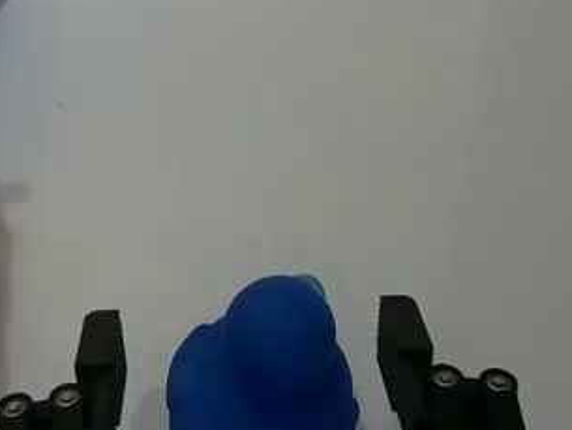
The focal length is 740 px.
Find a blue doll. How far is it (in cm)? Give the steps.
Location: (265, 393)
Edges: (165, 388), (352, 373)
Apparent span = sqrt((352 - 165)^2 + (388 - 373)^2) = 188 px
Actual span ≈ 4.4 cm
Distance = focal length * actual span / apparent span = 740 * 4.4 / 188 = 17.3 cm
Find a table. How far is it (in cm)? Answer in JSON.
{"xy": [533, 30], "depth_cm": 28.5}
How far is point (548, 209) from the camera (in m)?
0.232
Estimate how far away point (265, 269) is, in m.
0.222
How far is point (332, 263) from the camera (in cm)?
22.2
